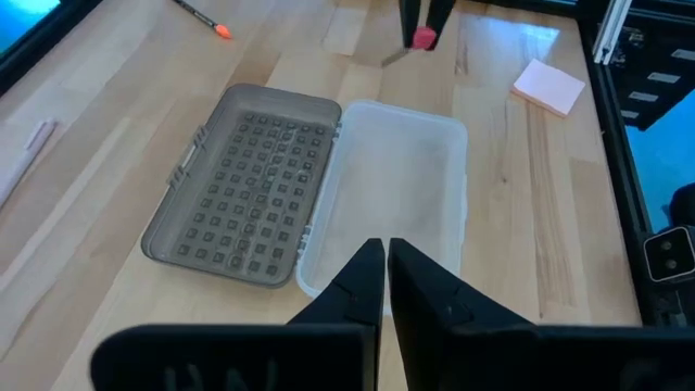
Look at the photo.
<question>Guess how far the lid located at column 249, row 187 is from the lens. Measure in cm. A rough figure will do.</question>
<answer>36</answer>
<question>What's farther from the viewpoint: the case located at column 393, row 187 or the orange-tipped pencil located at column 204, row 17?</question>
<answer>orange-tipped pencil</answer>
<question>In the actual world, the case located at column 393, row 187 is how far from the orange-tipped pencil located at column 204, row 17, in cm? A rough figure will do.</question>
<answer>38</answer>
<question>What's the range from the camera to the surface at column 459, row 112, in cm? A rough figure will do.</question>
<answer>44</answer>
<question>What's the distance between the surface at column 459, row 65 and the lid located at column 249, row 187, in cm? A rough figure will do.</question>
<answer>34</answer>
